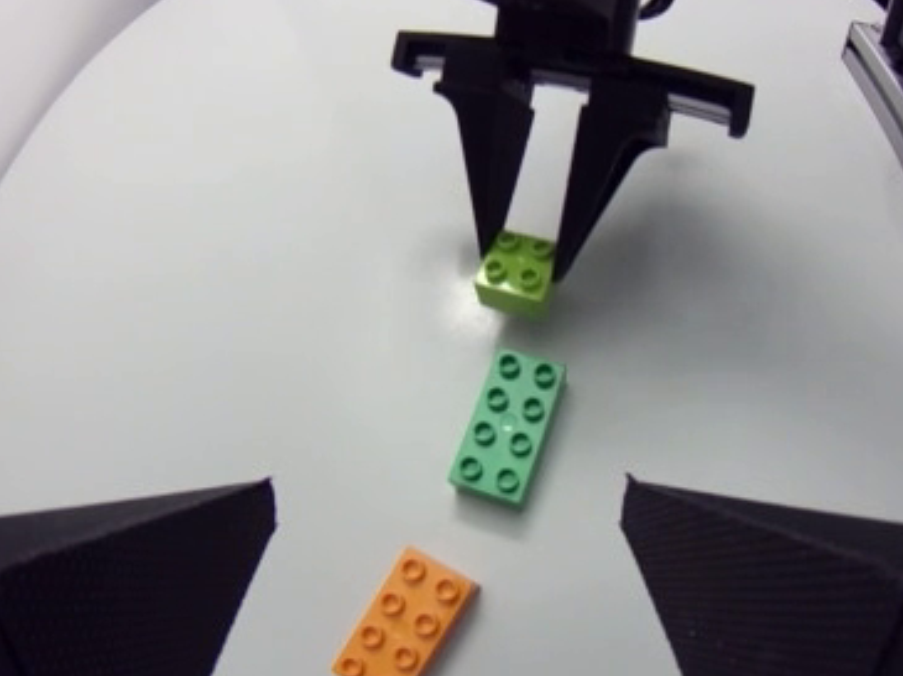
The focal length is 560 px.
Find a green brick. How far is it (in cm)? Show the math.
Location: (515, 404)
Edge pixels: (485, 494), (530, 358)
Size in the image = √((530 - 485)² + (494 - 358)²) = 143 px
Physical size ≈ 6.1 cm
Distance from the camera = focal length · physical size / size in the image = 560 · 6.1 / 143 = 23.9 cm
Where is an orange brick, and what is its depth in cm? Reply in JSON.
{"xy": [424, 598], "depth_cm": 20.4}
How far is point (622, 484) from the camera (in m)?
0.228
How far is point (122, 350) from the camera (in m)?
0.320
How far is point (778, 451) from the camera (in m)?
0.218
